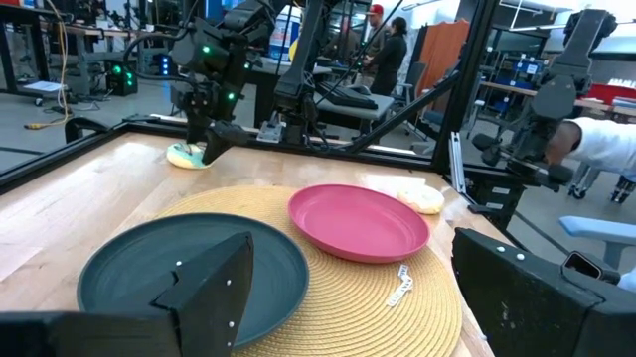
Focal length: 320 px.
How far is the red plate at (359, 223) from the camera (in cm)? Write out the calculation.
True size ~ 19.4 cm
Edges: (288, 207), (427, 241)
Apparent size = sqrt((427 - 288)**2 + (241 - 207)**2) = 143 px
Distance = focal length * true size / apparent size = 320 * 19.4 / 143 = 43.4 cm
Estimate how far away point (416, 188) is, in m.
0.599
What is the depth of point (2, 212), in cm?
37.2
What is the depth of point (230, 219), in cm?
38.8
